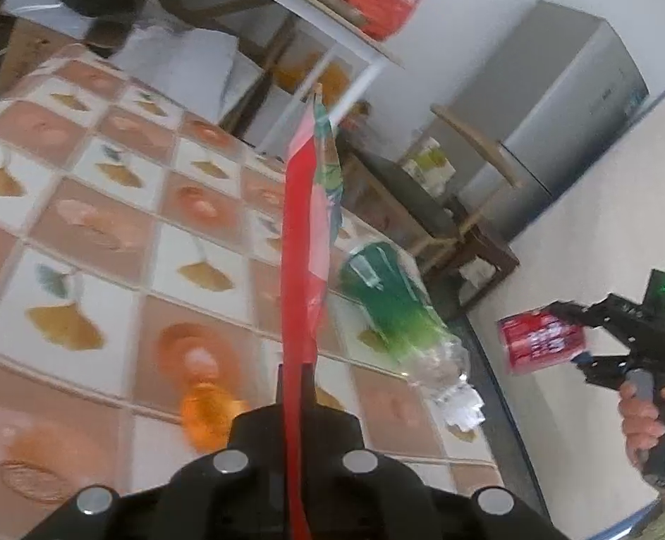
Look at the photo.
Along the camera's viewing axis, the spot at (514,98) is 6.5 feet out.
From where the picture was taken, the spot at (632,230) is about 5.4 feet away.
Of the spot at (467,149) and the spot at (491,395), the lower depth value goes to the spot at (491,395).
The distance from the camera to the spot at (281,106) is 5.9 feet.
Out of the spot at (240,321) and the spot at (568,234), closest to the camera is the spot at (240,321).
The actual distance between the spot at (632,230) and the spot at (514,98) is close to 2.9 feet.
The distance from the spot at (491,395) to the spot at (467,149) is 4.1 feet.
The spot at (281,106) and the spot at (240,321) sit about 5.4 feet from each other.
